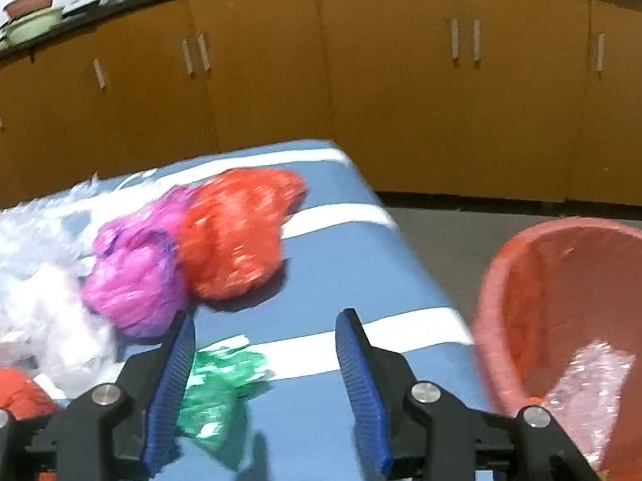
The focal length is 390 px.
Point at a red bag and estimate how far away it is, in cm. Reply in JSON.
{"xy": [231, 239], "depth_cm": 24.8}
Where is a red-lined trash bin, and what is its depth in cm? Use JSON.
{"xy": [567, 285], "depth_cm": 28.4}
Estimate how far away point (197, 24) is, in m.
0.998
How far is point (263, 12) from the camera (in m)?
0.927
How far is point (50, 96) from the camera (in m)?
1.315
